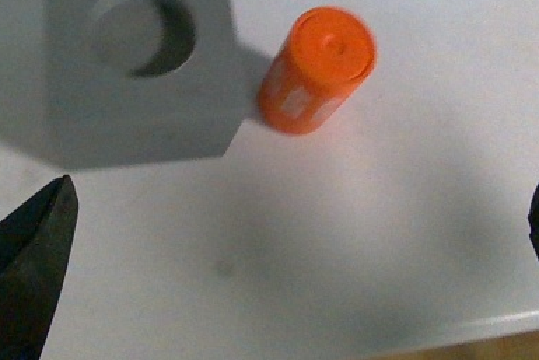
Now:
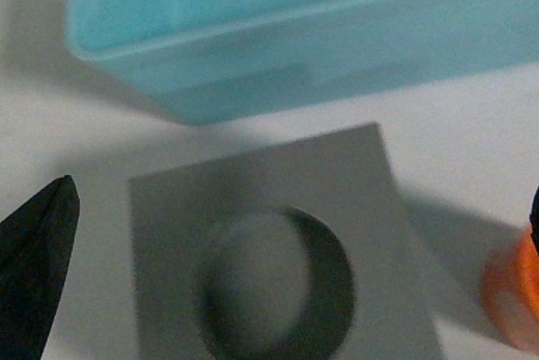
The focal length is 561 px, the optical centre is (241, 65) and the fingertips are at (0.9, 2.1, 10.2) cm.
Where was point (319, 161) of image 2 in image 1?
out of view
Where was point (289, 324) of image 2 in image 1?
[148, 58]
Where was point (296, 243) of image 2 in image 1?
[156, 17]
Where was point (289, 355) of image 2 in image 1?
[148, 70]
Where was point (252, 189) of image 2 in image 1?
out of view
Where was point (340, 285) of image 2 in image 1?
[185, 36]
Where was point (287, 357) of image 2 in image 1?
[147, 71]
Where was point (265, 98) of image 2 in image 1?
out of view
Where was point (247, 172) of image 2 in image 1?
out of view
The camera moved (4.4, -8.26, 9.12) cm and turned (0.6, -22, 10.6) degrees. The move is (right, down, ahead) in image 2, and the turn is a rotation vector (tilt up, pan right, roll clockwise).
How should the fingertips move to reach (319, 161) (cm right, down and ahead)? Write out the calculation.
Same point in image 1: out of view, so can't triangulate
Depth ≈ 18.1 cm
Right of the camera = (x - centre x) * depth / focal length = (319 - 241) * 18.1 / 561 = 2.5 cm
Down from the camera = (y - centre y) * depth / focal length = (161 - 65) * 18.1 / 561 = 3.1 cm
Offset = (right, down, depth) - fingertips = (2.5, 3.1, 18.1) - (0.9, 2.1, 10.2) = (1.6, 1.0, 7.9) cm
Is that point where the fingertips would close? no
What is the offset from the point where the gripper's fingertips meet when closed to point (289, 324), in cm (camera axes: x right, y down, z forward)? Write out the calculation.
Same point in image 1: (148, 58)
Lens distortion: small
With the camera's turn undone = (148, 58) rotated by (-0.6, 22, -10.6) degrees = (366, 61)
Shift in y = 61 - 324 = -263 px
Pixels from centre = 61 - 65 = -4 px
Depth = (focal length * move down - pixels from centre * move ahead) / shift = (561 * (-8.26) - (-4) * 9.12) / (-263) = (-4633.86 - (-36.48)) / (-263) = -4597.38 / (-263) = 17.5 cm
Right of the camera = (x - centre x) * depth / focal length = (289 - 241) * 17.5 / 561 = 1.5 cm
Down from the camera = (y - centre y) * depth / focal length = (324 - 65) * 17.5 / 561 = 8.1 cm
Offset = (right, down, depth) - fingertips = (1.5, 8.1, 17.5) - (0.9, 2.1, 10.2) = (0.6, 6.0, 7.3) cm
Is that point where the fingertips would close? no
